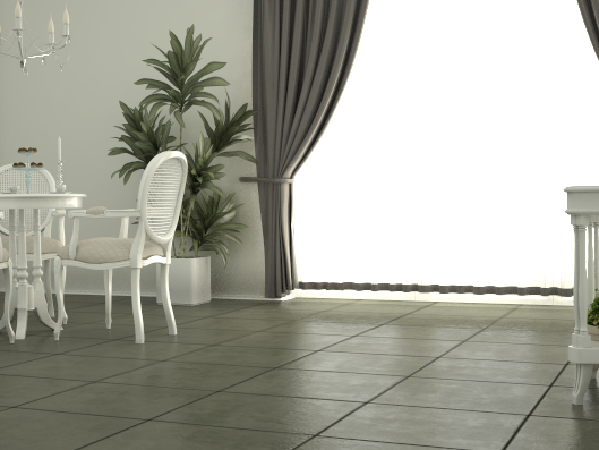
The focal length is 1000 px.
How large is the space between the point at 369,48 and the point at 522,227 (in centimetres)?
172

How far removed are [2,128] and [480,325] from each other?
477 centimetres

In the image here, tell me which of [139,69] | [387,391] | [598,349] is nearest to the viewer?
[598,349]

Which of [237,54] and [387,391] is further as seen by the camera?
[237,54]

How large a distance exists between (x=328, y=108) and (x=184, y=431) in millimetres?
4472

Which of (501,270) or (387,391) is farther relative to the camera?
(501,270)

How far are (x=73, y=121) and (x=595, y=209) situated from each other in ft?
18.7

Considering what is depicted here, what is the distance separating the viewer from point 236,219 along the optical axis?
7.98 metres

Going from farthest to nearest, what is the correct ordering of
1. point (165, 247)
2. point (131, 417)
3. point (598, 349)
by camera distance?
1. point (165, 247)
2. point (598, 349)
3. point (131, 417)

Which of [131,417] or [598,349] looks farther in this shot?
[598,349]

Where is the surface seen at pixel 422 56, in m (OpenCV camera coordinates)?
(0.89, -1.23, 7.36)

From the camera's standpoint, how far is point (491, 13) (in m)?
7.22

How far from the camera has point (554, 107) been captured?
711 cm

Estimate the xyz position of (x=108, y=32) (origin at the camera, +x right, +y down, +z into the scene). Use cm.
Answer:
(-162, -164, 836)

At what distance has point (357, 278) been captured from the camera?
7.54 meters

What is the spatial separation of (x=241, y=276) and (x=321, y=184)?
1.00m

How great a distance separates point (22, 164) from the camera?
5.77m

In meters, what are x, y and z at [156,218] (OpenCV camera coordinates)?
(-0.80, -0.04, 5.56)

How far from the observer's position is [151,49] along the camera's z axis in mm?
8219

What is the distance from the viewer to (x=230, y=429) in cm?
336

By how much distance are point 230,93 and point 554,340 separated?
351 cm

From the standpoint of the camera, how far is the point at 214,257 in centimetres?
806

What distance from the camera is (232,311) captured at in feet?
23.2
